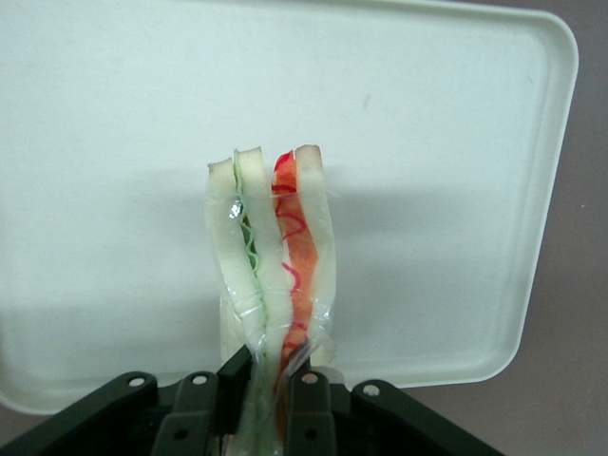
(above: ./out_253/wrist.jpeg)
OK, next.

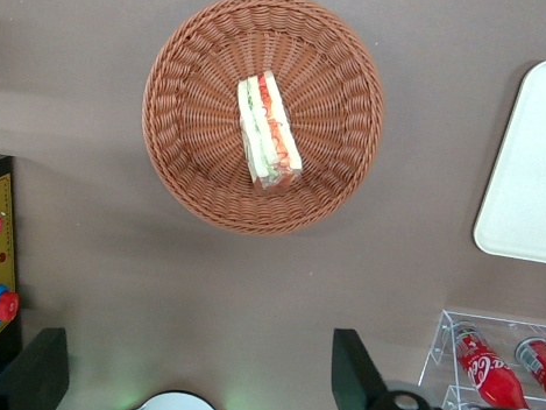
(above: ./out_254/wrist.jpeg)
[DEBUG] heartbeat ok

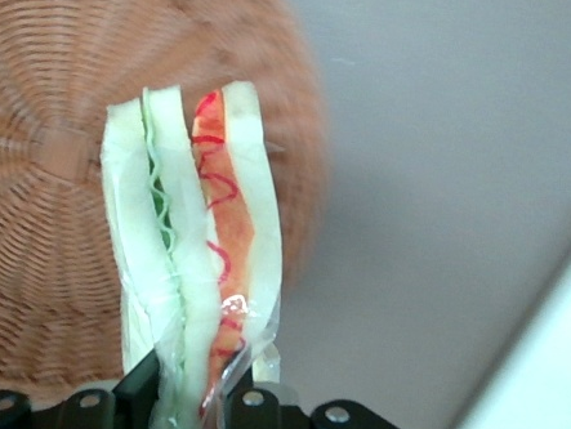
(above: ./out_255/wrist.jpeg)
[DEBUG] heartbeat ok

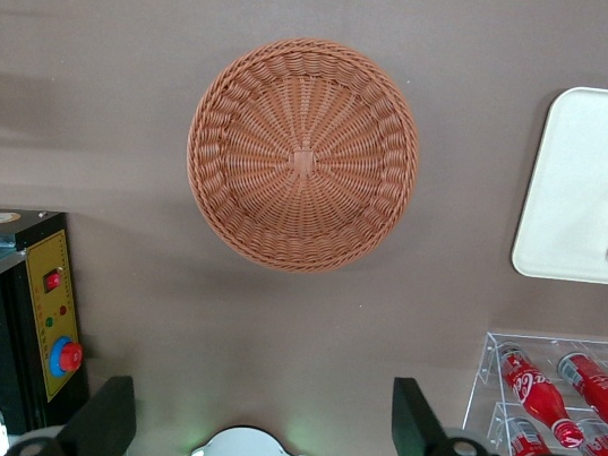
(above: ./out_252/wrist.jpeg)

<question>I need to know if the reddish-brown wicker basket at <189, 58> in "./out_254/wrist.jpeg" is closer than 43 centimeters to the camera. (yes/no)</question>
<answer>No</answer>
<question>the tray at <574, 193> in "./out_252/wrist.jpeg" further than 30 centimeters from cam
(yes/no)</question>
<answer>Yes</answer>
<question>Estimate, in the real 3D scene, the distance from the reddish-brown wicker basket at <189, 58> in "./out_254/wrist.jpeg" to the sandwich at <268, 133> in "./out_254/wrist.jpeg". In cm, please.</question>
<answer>15 centimeters</answer>
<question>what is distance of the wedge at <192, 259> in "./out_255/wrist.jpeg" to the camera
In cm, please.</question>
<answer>15 centimeters</answer>
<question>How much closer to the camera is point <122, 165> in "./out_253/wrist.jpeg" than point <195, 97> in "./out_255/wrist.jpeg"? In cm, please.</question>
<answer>6 centimeters</answer>
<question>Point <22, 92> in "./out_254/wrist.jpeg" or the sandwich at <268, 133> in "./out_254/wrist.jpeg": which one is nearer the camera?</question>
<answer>The sandwich at <268, 133> in "./out_254/wrist.jpeg"</answer>
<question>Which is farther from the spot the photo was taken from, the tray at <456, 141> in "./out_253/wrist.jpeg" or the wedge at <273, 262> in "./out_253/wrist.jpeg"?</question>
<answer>The tray</answer>
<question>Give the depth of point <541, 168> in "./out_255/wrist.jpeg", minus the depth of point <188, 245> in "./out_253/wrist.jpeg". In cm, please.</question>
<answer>8 centimeters</answer>
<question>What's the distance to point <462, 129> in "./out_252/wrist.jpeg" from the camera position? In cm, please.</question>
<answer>60 centimeters</answer>
